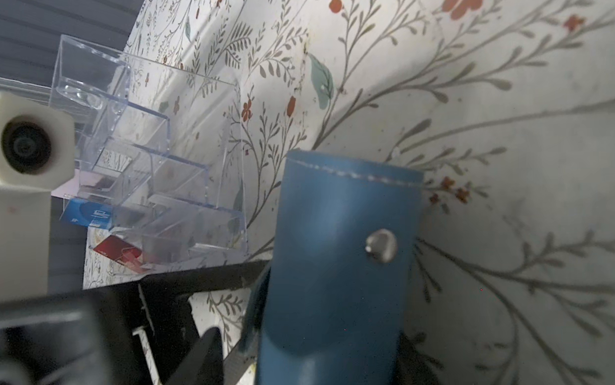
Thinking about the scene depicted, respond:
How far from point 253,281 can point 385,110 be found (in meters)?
0.087

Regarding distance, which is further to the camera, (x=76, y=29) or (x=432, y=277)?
(x=76, y=29)

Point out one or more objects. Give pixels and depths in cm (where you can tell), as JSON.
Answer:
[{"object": "holder", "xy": [334, 278]}, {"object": "clear acrylic box", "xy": [154, 154]}, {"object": "bright blue credit card", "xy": [87, 214], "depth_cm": 27.5}, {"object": "red card", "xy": [116, 249], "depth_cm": 28.5}]

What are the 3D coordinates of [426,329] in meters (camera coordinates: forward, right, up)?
(0.109, 0.037, -0.039)

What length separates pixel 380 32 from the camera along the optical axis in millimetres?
128

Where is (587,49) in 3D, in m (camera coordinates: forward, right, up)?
(0.079, 0.068, 0.033)

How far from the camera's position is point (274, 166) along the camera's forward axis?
0.591ft

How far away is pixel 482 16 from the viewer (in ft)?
0.321

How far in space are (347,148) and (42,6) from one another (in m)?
0.636

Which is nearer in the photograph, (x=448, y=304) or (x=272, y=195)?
(x=448, y=304)

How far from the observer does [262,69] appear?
0.196 metres

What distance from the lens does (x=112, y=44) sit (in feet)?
2.005

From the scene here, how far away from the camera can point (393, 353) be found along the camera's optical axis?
0.256 ft

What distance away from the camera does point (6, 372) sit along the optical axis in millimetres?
50

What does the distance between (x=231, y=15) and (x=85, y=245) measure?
2.207ft

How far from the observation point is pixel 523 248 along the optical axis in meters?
0.089

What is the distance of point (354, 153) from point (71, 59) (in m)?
0.148

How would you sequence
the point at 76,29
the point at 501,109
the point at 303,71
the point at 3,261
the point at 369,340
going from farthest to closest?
1. the point at 76,29
2. the point at 303,71
3. the point at 3,261
4. the point at 501,109
5. the point at 369,340
